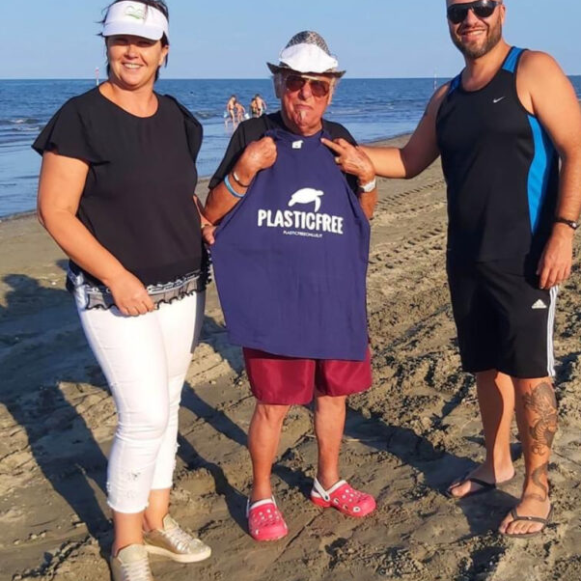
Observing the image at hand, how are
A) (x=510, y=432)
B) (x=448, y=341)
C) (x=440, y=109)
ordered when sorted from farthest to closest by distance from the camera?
(x=448, y=341) → (x=510, y=432) → (x=440, y=109)

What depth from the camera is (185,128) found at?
9.88ft

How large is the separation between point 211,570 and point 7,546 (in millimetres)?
953

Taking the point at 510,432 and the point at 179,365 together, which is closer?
the point at 179,365

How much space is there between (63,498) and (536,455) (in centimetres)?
230

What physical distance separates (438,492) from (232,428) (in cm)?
138

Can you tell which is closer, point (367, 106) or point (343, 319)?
point (343, 319)

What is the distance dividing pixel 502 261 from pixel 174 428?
158 cm

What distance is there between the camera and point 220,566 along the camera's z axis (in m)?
3.21

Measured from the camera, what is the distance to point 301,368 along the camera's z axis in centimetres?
328

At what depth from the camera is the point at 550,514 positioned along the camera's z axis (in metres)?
3.39

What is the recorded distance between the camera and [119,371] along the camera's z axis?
9.24 feet

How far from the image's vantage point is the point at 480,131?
314cm

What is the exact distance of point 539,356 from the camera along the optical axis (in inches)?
128

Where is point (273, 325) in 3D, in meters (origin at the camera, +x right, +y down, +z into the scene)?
(-0.07, 0.15, 3.18)

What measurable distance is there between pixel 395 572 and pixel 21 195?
12239 millimetres

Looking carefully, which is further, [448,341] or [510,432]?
[448,341]

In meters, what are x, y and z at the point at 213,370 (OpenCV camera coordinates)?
(-0.54, 0.56, 5.35)

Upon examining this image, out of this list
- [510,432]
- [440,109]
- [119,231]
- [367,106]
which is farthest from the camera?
[367,106]

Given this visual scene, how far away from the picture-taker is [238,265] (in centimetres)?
317

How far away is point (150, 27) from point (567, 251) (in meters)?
1.86

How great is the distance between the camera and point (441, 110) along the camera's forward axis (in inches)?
133

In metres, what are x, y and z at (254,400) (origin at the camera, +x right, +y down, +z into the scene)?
(-0.23, 0.71, 4.90)
